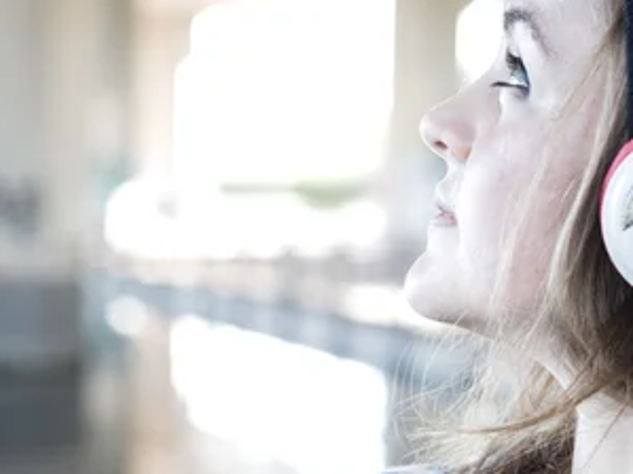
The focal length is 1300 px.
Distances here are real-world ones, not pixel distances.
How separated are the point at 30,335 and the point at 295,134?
44714 millimetres

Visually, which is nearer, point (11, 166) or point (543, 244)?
point (543, 244)

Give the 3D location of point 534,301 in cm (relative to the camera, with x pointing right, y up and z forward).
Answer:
(26, -8, 157)

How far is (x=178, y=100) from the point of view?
49.5m

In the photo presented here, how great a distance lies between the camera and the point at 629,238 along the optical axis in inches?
56.4

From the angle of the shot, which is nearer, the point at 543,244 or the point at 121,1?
the point at 543,244

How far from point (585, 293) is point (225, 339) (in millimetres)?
16756

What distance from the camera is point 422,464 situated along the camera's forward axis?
6.28 ft

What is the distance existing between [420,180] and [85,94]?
607 inches

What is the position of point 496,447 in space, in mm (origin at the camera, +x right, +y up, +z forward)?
(256, -299, 1835)

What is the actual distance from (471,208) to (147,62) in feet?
156

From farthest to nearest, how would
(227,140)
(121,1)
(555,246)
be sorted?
(227,140) > (121,1) > (555,246)

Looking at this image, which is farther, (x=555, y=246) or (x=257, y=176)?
(x=257, y=176)

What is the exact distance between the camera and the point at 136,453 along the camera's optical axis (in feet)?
32.8

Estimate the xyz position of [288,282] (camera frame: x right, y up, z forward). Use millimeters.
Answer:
(-427, -709, 20142)

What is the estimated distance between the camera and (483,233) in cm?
161

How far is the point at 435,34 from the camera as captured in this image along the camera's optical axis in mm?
30473

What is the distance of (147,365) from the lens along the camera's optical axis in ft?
50.7

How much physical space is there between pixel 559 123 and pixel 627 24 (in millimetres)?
168

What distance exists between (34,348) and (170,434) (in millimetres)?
3743

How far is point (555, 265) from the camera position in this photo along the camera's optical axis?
1517 mm

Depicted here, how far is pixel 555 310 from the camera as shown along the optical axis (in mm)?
1540

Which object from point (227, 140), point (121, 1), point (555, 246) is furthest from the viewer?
point (227, 140)
